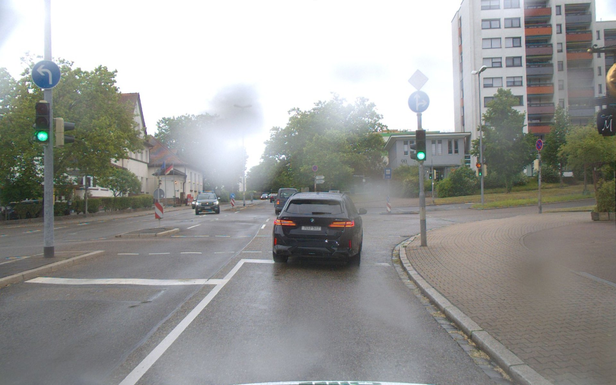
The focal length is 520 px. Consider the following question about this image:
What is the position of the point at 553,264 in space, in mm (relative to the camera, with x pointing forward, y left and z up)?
(9525, -4417, -1319)

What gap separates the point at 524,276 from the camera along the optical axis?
8.46 meters

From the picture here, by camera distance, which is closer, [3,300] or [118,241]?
[3,300]

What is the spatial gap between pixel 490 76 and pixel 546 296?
235 ft

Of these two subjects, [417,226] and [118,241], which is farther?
[417,226]

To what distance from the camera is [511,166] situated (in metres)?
53.7

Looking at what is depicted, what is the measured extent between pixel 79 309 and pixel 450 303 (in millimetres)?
4851

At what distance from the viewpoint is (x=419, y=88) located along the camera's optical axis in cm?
1449

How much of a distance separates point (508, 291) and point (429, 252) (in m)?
5.21

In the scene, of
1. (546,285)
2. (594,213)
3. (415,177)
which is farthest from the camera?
(415,177)

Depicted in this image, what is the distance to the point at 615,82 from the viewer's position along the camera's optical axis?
596cm

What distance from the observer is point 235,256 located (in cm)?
1188

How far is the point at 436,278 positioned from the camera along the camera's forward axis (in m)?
8.78

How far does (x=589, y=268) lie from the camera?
9059mm

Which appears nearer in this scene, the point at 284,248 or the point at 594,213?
the point at 284,248

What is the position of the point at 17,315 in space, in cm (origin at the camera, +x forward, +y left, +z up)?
(630, 360, -146)

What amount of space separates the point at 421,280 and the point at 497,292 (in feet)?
5.32

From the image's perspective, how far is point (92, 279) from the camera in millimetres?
8768

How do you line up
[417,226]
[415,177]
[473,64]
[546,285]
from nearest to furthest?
[546,285]
[473,64]
[417,226]
[415,177]

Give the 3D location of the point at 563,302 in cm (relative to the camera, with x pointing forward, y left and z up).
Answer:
(653, -316, -135)

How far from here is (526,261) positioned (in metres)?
10.1

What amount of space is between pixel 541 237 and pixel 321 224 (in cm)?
738

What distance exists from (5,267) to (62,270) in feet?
3.49
